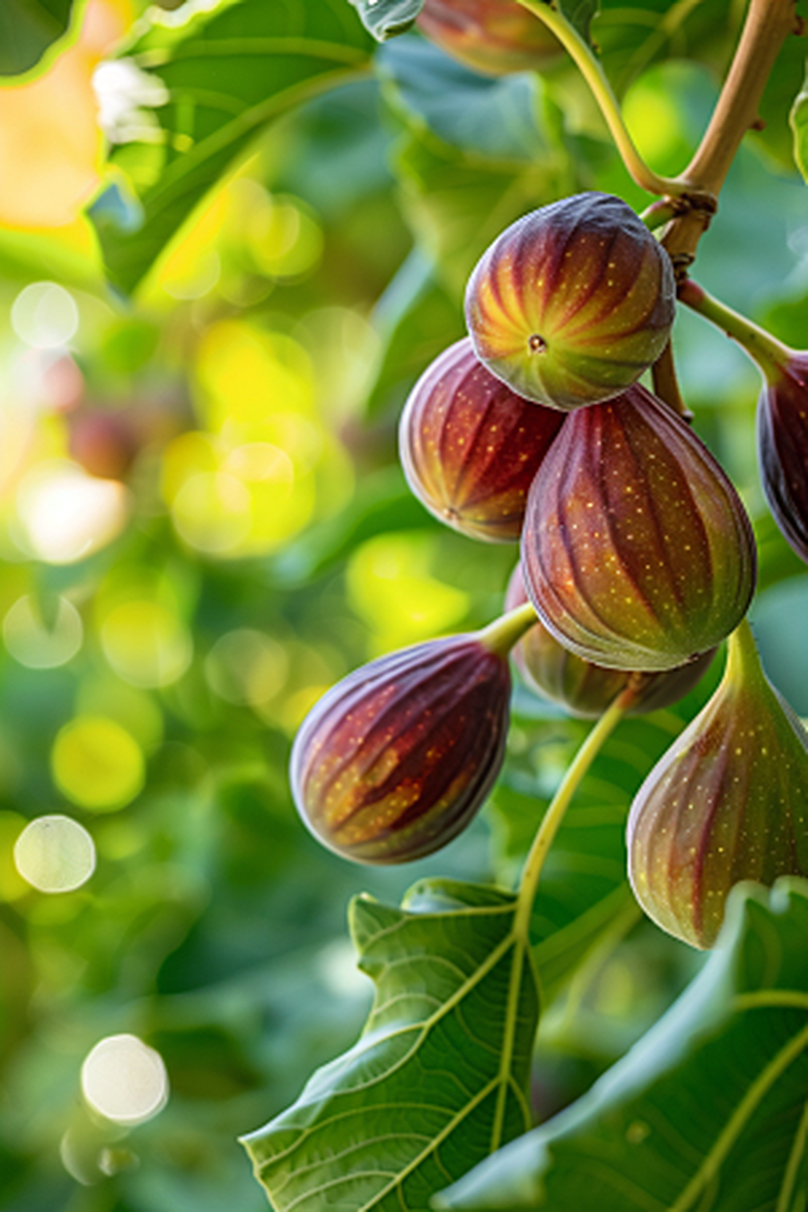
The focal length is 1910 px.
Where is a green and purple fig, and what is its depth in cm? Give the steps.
Pixel: (636, 540)
Endpoints: (610, 402), (663, 669)
Size in pixels = √((663 - 610)² + (669 - 402)²) = 272 px
Actual size ≈ 5.5 cm
Depth = focal length · actual size / size in pixels = 1910 · 5.5 / 272 = 38.6 cm
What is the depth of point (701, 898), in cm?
39.9
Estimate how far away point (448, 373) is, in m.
0.424
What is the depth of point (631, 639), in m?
0.391
